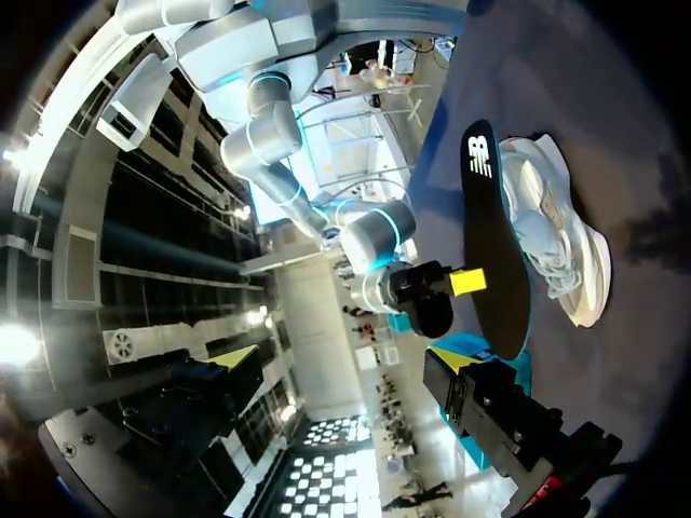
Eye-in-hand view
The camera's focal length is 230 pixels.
which one is more distant pixel column 506, row 168 or pixel column 283, row 134
Answer in JSON. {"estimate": "pixel column 283, row 134"}
which one is more distant pixel column 219, row 297 or pixel column 297, row 428
Answer in JSON. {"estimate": "pixel column 297, row 428"}
which one is more distant pixel column 459, row 383 or pixel column 385, row 414
Answer in JSON. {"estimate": "pixel column 385, row 414"}
How much distance separates the camera from pixel column 330, row 364? I need it in metres. Answer in JSON. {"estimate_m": 7.12}
Can you estimate how far pixel column 459, row 383 is from pixel column 330, row 364? I need it in metres. Answer in JSON. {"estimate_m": 7.79}
